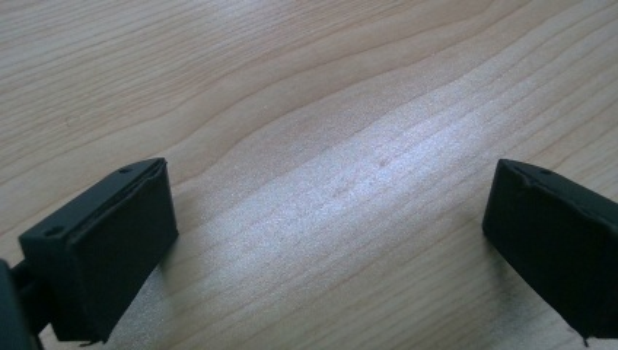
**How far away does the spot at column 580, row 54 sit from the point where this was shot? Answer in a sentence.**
The camera is separated from the spot at column 580, row 54 by 13 cm.

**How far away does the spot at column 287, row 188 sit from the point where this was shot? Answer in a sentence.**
The camera is separated from the spot at column 287, row 188 by 10 cm.

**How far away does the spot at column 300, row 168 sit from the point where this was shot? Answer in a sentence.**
The camera is separated from the spot at column 300, row 168 by 11 cm.

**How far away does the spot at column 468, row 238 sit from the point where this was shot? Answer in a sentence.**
The camera is separated from the spot at column 468, row 238 by 10 cm.

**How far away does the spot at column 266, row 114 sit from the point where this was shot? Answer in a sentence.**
The camera is separated from the spot at column 266, row 114 by 11 cm.

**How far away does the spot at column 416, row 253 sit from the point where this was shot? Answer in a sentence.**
The camera is separated from the spot at column 416, row 253 by 10 cm.

